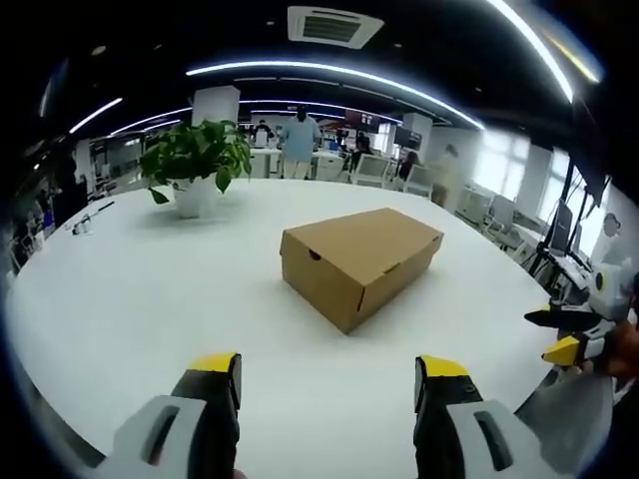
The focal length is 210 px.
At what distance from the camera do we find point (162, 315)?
237 mm

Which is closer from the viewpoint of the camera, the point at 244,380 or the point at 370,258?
the point at 244,380

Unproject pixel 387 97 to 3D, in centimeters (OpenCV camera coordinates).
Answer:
(139.4, -379.2, 372.8)

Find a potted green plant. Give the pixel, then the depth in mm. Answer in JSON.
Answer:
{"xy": [196, 165], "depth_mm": 418}

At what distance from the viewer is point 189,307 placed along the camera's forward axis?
26.4 centimetres

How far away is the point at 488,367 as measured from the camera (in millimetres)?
223

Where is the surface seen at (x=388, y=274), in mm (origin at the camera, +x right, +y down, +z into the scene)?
(76, 21, 259)

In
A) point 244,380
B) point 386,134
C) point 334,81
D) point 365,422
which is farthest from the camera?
point 386,134

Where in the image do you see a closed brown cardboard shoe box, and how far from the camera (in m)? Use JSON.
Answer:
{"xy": [361, 260], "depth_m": 0.265}

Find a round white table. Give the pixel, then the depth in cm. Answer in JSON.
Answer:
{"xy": [150, 290], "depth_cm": 26.9}

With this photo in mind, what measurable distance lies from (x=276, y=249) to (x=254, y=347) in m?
0.240

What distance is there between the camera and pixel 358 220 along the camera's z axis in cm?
38.6

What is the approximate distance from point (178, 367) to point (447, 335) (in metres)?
0.387

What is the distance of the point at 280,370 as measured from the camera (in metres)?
0.215

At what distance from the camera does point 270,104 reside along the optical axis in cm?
439.8

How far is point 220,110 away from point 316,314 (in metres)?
5.478

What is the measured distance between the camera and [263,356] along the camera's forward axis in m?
0.227

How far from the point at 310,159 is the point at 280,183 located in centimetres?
191.5

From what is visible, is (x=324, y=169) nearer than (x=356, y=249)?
No

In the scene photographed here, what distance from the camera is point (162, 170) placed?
380 mm
